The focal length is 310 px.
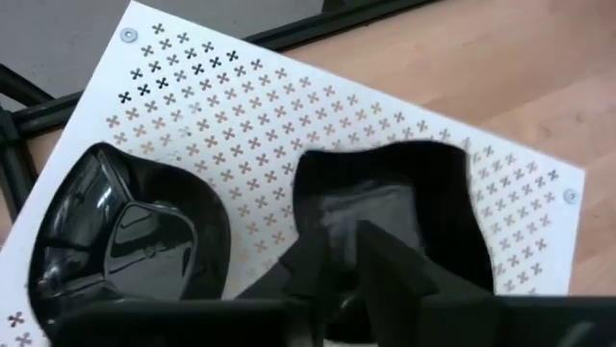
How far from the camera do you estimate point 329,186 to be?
18.3cm

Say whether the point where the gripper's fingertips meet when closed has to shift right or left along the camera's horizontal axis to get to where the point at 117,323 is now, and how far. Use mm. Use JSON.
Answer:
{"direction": "left", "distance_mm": 32}

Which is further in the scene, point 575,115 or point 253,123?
point 575,115

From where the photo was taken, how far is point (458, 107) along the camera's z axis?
365 mm

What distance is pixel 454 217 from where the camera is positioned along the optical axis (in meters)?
0.194

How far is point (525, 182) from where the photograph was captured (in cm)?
20.6

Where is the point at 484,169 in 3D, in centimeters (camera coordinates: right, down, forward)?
(11.4, -0.5, 20.4)

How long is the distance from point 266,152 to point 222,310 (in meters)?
0.155

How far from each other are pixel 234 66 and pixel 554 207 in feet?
0.752

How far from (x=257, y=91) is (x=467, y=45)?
0.313 meters

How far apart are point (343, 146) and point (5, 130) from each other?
30.0 cm

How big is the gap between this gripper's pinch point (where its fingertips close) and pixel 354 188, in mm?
77

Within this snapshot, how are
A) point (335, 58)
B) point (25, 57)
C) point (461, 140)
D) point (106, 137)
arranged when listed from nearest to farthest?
point (106, 137) → point (461, 140) → point (335, 58) → point (25, 57)

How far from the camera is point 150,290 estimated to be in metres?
0.151

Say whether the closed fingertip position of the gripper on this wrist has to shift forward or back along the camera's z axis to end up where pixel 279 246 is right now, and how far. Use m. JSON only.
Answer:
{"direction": "forward", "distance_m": 0.069}

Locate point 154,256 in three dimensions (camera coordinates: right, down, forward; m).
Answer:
(-0.078, 0.040, 0.154)

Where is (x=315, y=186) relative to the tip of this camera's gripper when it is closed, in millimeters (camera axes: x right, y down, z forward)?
(-7, -13, 73)

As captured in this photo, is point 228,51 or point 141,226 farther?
point 228,51

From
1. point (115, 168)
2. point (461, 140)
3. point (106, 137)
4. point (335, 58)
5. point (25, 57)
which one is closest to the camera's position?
point (115, 168)

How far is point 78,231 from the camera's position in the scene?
14.8 cm

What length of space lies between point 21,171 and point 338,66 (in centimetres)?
32.3

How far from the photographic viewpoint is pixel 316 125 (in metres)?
0.193

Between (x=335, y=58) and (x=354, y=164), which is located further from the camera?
(x=335, y=58)

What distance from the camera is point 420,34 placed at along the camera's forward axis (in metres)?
0.375

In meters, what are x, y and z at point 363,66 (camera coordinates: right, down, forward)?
(0.060, -0.127, 0.358)

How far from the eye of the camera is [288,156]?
188 millimetres

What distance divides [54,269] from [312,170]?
0.135 m
